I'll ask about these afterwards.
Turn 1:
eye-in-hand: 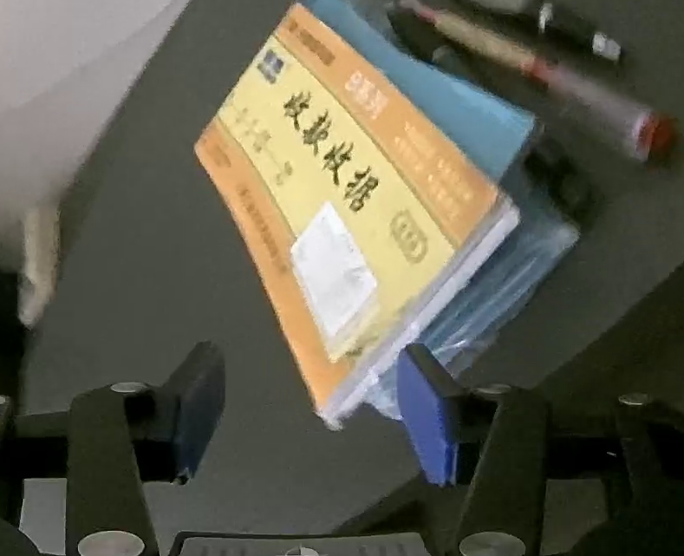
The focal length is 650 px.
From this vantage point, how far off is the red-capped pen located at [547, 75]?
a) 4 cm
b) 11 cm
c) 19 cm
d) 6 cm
c)
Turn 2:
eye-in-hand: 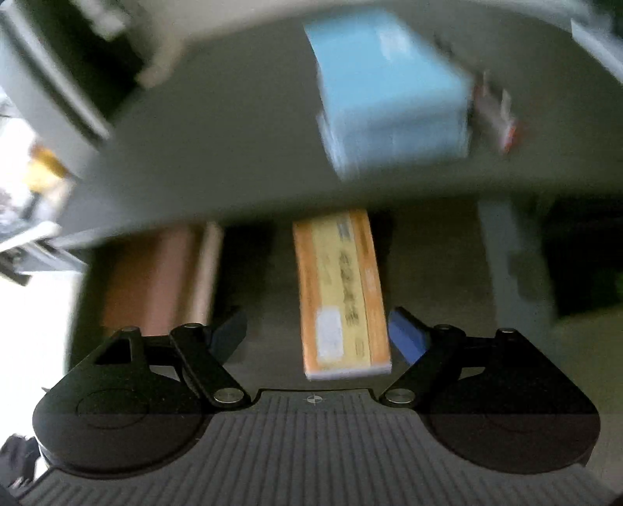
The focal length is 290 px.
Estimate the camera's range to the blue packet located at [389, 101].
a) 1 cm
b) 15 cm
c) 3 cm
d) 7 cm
b)
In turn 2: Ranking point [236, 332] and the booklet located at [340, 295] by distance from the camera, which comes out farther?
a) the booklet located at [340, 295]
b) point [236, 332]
a)
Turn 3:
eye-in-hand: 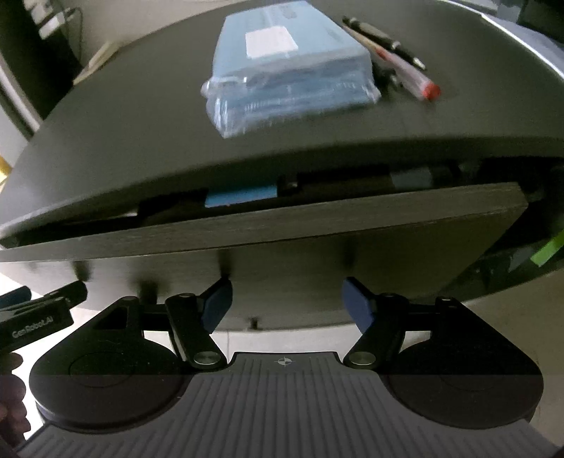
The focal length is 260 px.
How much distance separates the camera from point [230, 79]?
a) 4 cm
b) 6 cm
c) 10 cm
c)
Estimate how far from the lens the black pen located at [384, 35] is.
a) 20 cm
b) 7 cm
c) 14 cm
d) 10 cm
c)
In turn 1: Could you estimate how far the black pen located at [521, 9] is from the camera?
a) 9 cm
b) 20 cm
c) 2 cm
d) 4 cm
b)
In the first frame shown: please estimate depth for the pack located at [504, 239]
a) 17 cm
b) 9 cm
a)
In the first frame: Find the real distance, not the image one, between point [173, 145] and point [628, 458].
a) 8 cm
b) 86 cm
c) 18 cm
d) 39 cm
d)
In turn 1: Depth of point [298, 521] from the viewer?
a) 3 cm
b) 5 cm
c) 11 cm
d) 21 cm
d)
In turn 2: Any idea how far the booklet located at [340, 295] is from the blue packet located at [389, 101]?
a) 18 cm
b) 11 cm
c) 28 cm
a)
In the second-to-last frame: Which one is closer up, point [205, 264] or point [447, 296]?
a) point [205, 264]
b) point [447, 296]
b)
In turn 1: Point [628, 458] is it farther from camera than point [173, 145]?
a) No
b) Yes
a)
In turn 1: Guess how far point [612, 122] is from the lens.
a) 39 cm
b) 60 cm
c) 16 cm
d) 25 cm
c)
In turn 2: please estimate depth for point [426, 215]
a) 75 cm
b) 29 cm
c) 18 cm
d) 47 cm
b)
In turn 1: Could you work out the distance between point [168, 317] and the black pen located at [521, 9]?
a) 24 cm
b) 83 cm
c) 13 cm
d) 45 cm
a)
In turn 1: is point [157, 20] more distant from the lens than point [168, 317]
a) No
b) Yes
b)
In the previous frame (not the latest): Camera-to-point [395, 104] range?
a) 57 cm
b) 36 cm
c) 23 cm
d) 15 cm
d)
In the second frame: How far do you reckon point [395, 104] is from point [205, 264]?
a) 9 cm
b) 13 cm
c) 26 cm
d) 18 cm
c)
